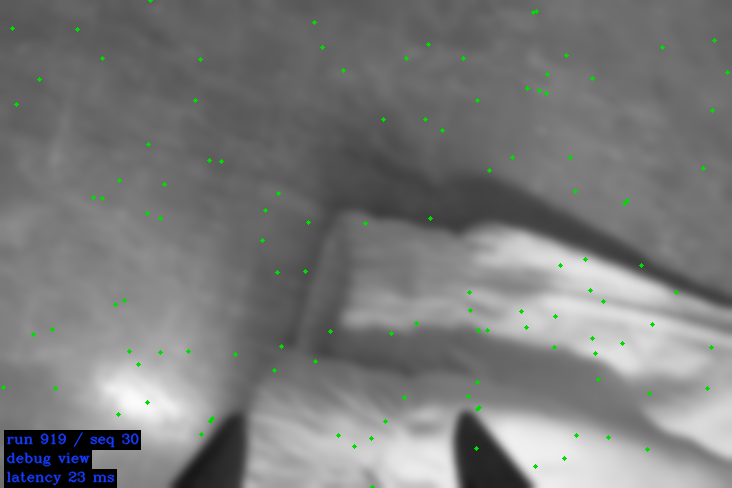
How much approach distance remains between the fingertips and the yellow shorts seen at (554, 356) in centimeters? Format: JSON {"value_cm": 5.6}
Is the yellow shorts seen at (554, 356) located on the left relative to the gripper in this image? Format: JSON {"value": false}
